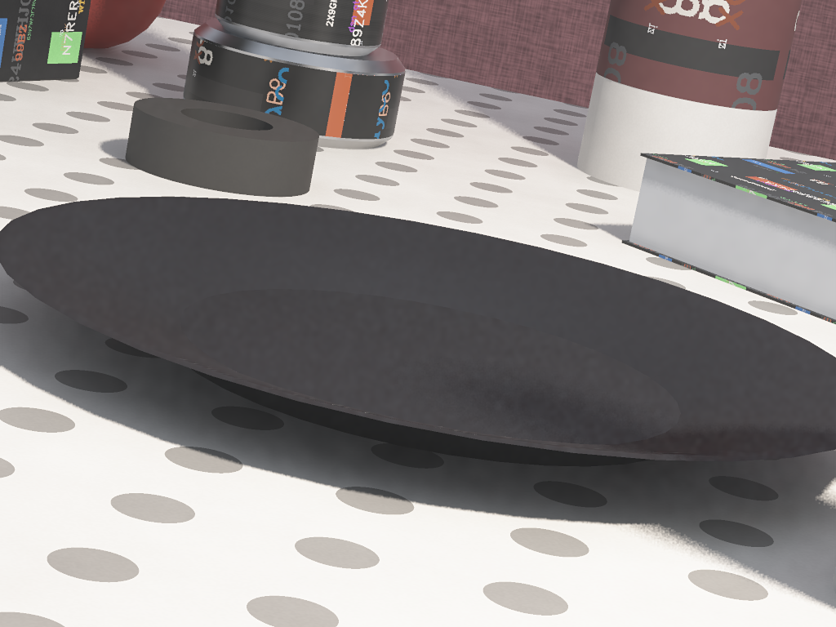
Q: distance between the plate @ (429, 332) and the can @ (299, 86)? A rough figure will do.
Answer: Roughly 29 cm
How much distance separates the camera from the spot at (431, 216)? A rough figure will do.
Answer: Roughly 80 cm
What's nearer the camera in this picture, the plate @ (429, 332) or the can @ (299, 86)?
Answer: The plate
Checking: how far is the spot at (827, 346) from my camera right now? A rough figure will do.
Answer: Roughly 72 cm
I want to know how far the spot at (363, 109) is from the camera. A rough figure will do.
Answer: Roughly 90 cm
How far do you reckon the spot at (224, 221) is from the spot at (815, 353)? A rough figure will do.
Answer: Roughly 17 cm
